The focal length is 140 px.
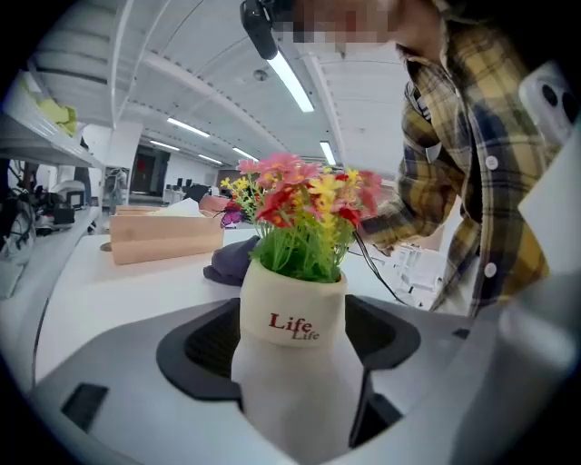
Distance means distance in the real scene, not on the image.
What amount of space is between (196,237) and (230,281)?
0.131m

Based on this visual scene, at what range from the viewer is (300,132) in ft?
9.861

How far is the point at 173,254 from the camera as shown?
213mm

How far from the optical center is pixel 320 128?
2680 mm

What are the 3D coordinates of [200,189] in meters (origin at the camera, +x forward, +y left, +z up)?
(1.435, 1.121, 0.521)

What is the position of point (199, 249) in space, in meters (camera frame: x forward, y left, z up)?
(0.260, 0.201, -0.036)

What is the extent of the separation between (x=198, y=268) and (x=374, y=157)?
4.406 meters

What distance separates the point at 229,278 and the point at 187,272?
80 mm

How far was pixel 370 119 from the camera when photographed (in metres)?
1.911

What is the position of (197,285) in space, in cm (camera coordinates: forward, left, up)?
(17.5, 14.4, -8.0)

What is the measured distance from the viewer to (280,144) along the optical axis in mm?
3812

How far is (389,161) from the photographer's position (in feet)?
10.130

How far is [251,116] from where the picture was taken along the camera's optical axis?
259.9cm

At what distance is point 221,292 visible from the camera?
0.179 meters

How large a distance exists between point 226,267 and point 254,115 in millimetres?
3738

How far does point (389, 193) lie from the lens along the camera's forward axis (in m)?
3.937
